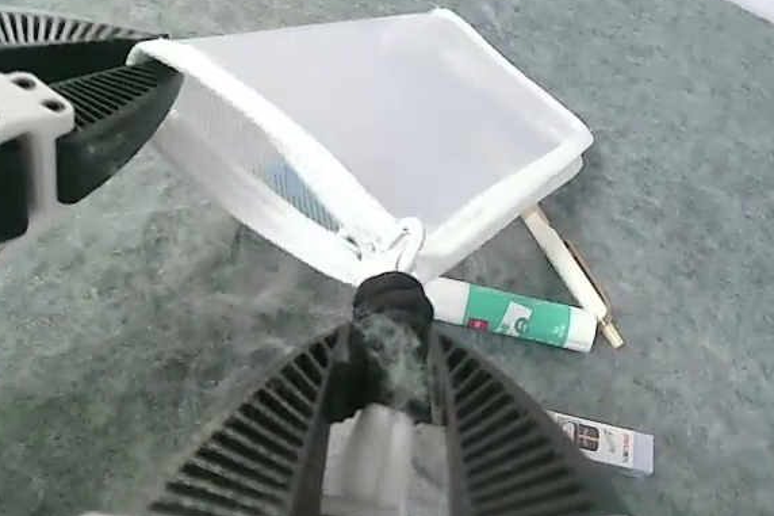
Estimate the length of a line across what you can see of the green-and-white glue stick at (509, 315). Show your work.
True span: about 1.8 cm
Edge pixels: (505, 334), (514, 294)
Span in the image = sqrt((514 - 505)^2 + (334 - 294)^2) = 41 px
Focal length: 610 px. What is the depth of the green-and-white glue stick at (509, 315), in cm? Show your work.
Distance from the camera = focal length * true span / span in the image = 610 * 1.8 / 41 = 26.8 cm
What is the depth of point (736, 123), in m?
0.371
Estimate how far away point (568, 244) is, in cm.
31.3
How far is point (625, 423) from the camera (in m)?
0.271
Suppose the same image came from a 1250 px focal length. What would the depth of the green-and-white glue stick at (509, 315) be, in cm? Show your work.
Distance from the camera = focal length * true span / span in the image = 1250 * 1.8 / 41 = 54.9 cm
